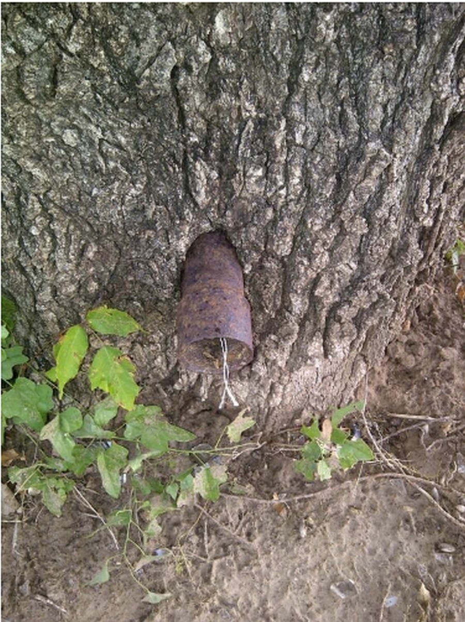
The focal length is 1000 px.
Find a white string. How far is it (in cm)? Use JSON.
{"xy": [226, 376], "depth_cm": 90.6}
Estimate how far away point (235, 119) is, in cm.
82.1
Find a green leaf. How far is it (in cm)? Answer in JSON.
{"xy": [70, 355], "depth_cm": 89.0}
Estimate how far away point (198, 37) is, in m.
0.772
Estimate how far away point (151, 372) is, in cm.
103.2
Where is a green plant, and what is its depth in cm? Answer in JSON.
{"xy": [331, 447], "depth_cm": 100.9}
